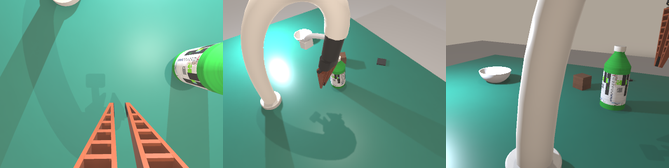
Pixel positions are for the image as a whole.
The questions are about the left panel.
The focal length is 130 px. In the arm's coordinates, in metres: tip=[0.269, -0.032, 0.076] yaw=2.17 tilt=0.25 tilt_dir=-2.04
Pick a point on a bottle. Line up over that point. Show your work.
Bottle: at (206, 67)
Where the gripper would land: (122, 84)
Offset right in the image ≈ 0.108 m
Offset up in the image ≈ 0.040 m
Image right, in the arm's axes = (cos(yaw), sin(yaw)) = (cos(2.17), sin(2.17)) = (-0.564, 0.826)
Image up, in the arm's axes = (-sin(yaw), cos(yaw)) = (-0.826, -0.564)
Move = offset right · image right + offset up · image up = 0.108 · (-0.564, 0.826) + 0.040 · (-0.826, -0.564) = (-0.094, 0.067) m
Goal = tip + move = (0.269, -0.032) + (-0.094, 0.067) = (0.175, 0.035) m
Distance to move = √((-0.094)² + 0.067²) = 0.115 m
Lined up before the move (within 0.02 m)? 0.115 ≥ 0.02, so no
